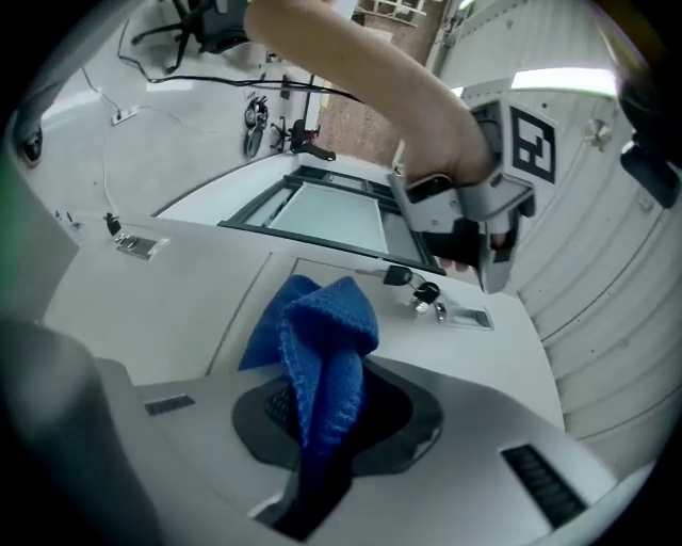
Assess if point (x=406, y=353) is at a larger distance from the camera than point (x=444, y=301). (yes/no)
No.
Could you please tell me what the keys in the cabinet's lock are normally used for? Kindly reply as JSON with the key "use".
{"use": "locking and unlocking the cabinet"}
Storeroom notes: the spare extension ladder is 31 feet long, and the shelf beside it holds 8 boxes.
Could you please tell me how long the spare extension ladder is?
31 feet
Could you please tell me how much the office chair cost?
Can't tell from the photo.
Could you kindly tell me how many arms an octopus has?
Eight arms
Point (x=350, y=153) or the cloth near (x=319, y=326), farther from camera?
Point (x=350, y=153).
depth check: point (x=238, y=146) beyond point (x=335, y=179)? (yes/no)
No.
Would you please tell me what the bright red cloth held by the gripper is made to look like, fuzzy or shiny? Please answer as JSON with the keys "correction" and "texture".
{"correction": "the cloth is blue, not red", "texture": "fuzzy"}
